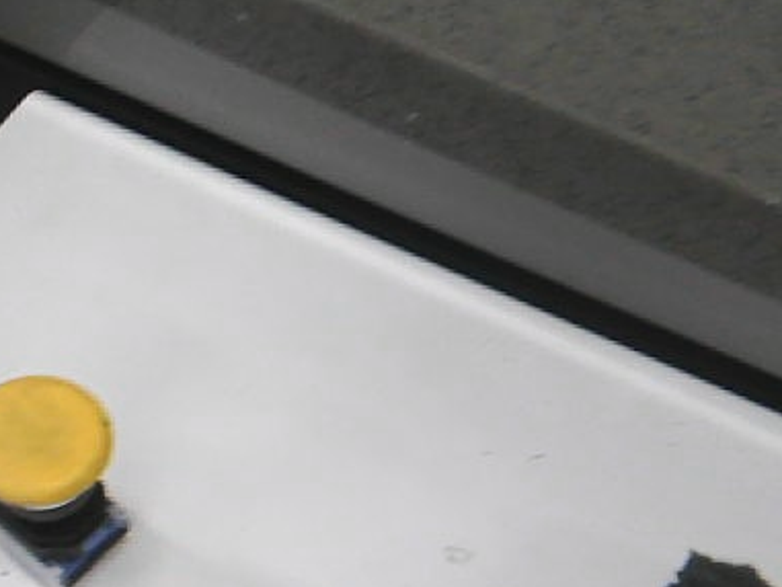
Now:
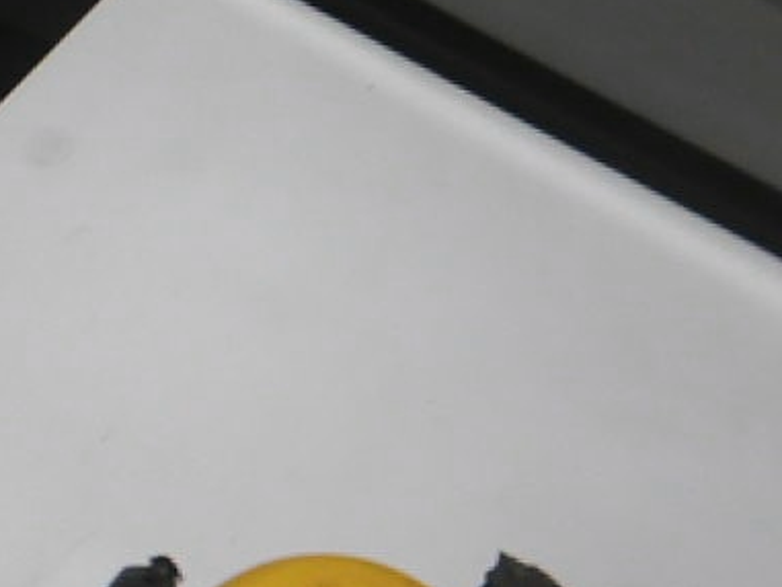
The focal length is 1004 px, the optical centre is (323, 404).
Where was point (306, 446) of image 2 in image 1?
[116, 373]
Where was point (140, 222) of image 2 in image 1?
[21, 259]
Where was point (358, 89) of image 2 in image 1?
[150, 177]
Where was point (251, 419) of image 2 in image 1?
[85, 361]
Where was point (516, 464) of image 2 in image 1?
[235, 378]
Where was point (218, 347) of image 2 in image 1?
[66, 324]
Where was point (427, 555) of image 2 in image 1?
[183, 426]
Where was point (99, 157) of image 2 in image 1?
out of view
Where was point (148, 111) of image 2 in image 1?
[25, 197]
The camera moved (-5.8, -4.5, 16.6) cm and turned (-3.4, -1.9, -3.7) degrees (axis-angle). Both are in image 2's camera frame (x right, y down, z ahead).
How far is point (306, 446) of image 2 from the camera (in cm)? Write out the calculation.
In image 1: (116, 373)
Lens distortion: small
Without the rotation = (116, 373) rotated by (3.4, 1.9, 3.7) degrees = (154, 301)
Parallax in x = 154 − 306 = -152 px
Pixels from centre = 154 − 323 = -169 px
Depth = (focal length × move right − pixels from centre × move ahead) ÷ parallax = (1004 × (-5.8) − (-169) × 16.6) ÷ (-152) = (-5823.2 − (-2805.4)) ÷ (-152) = -3017.8 ÷ (-152) = 19.9 cm
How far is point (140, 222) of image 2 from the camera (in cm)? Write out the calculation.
In image 1: (21, 259)
Lens distortion: small
Without the rotation = (21, 259) rotated by (3.4, 1.9, 3.7) degrees = (66, 181)
Parallax in x = 66 − 140 = -74 px
Pixels from centre = 66 − 323 = -257 px
Depth = (focal length × move right − pixels from centre × move ahead) ÷ parallax = (1004 × (-5.8) − (-257) × 16.6) ÷ (-74) = (-5823.2 − (-4266.2)) ÷ (-74) = -1557 ÷ (-74) = 21.0 cm
